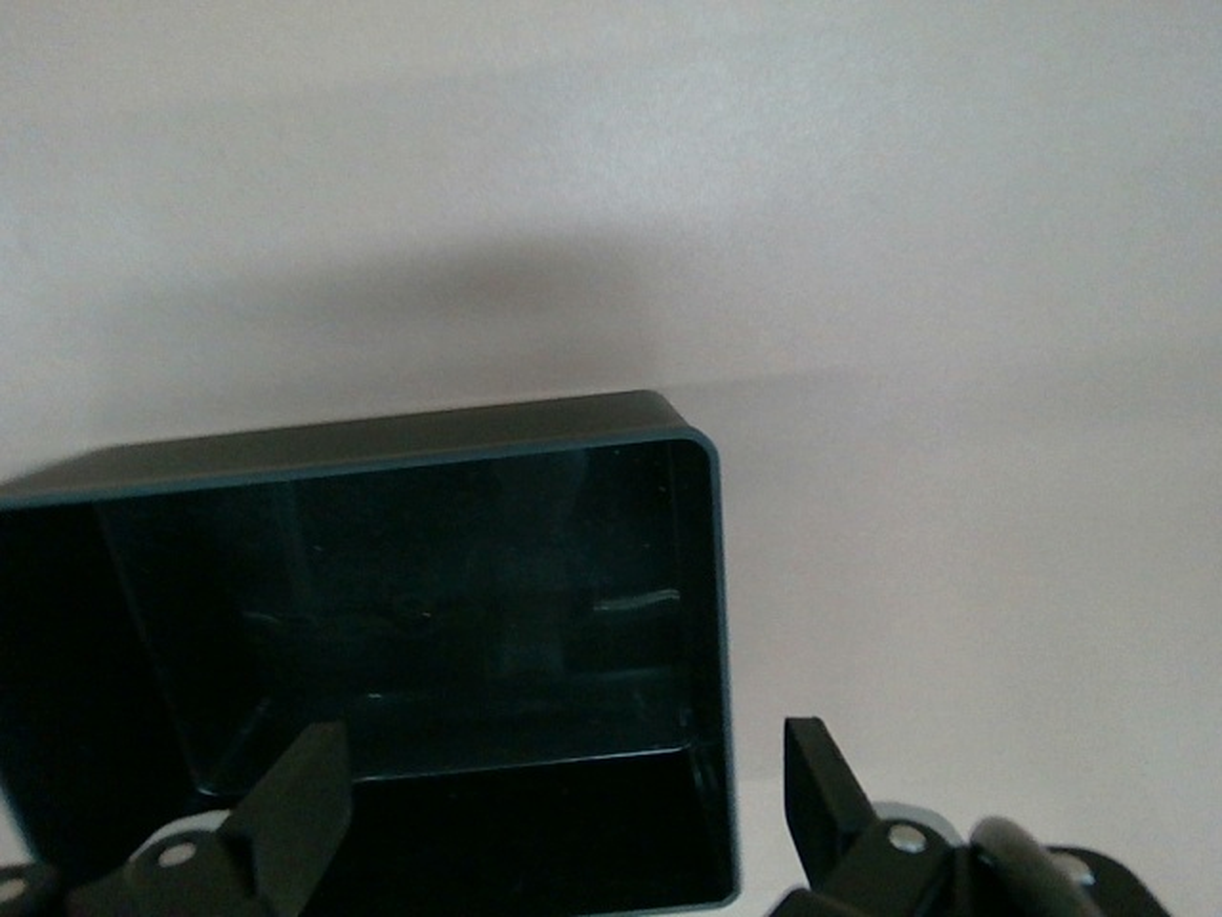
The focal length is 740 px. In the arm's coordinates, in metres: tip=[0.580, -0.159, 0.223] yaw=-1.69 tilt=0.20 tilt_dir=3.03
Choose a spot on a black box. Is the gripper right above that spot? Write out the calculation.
Black box: at (482, 587)
Going straight down, the gripper lands at: (589, 433)
Gap right in the picture ≈ -0.062 m
Gap up in the picture ≈ -0.088 m
Picture right, in the arm's axes = (cos(yaw), sin(yaw)) = (cos(-1.69), sin(-1.69)) = (-0.119, -0.993)
Picture up, in the arm's axes = (-sin(yaw), cos(yaw)) = (0.993, -0.119)
Move = gap right · picture right + gap up · picture up = -0.062 · (-0.119, -0.993) + (-0.088) · (0.993, -0.119) = (-0.080, 0.072) m
Goal = tip + move = (0.580, -0.159) + (-0.080, 0.072) = (0.500, -0.087) m
Length of the move = √((-0.080)² + 0.072²) = 0.108 m
Lined up (within 0.02 m)? 0.108 ≥ 0.02, so no
